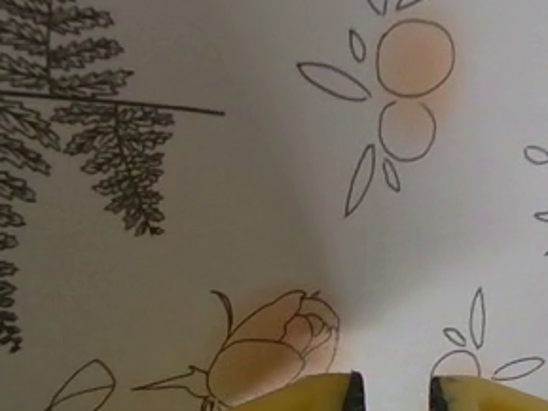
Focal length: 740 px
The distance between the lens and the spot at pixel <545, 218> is 4.6 in.
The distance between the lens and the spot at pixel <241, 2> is 3.5 in.
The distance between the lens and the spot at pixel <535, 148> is 4.4 in.
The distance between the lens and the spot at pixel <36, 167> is 3.3 in.
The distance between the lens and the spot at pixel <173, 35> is 3.4 in.
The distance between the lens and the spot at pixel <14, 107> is 3.2 in.
